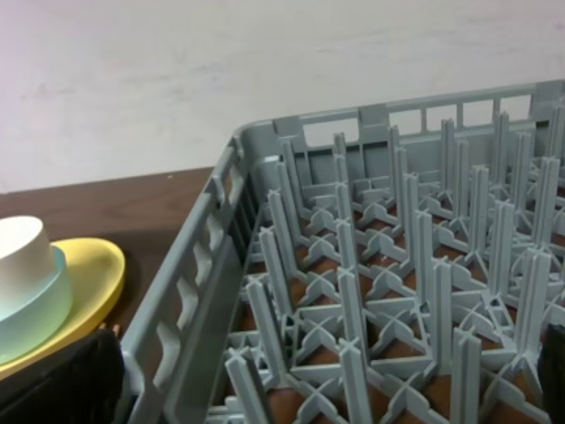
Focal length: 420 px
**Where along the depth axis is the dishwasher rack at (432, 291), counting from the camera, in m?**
0.242

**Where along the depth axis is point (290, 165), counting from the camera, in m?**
0.457

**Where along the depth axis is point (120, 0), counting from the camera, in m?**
0.545

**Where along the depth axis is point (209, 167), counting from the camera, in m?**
0.645

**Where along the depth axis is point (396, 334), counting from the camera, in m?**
0.292

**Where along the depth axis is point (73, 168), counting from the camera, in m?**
0.681

